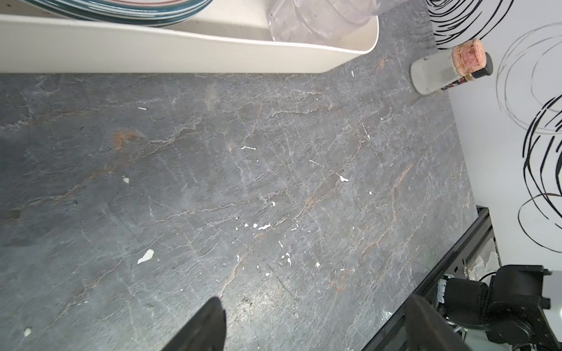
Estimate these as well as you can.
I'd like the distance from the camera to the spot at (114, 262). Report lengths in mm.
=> About 204 millimetres.
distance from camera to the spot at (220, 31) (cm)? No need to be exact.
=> The spot at (220, 31) sits about 26 centimetres away.
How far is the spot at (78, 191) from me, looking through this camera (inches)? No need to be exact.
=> Somewhere near 8 inches.
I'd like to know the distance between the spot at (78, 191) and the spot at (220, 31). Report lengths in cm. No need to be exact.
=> ~17 centimetres
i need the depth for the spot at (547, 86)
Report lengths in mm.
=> Close to 457 millimetres.
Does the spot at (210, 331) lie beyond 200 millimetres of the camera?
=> no
